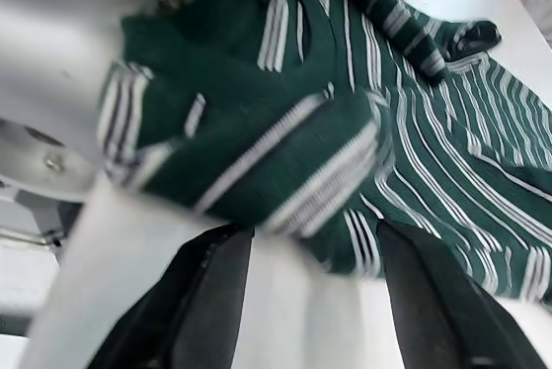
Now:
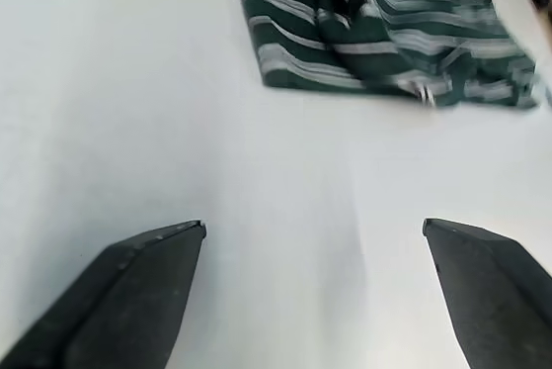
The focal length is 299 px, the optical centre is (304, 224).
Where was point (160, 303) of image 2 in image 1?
on the gripper
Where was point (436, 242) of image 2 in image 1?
on the gripper
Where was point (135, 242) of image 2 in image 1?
on the gripper
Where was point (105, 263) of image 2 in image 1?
on the gripper
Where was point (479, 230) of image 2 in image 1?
on the gripper
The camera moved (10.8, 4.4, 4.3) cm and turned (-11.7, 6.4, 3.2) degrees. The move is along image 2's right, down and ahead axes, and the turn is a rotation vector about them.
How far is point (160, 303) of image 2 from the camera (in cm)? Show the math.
Match in image 1: it moves with the camera, so can't triangulate
Depth ≈ 7.3 cm
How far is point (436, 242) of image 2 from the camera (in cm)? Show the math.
Match in image 1: it moves with the camera, so can't triangulate
Depth ≈ 9.2 cm
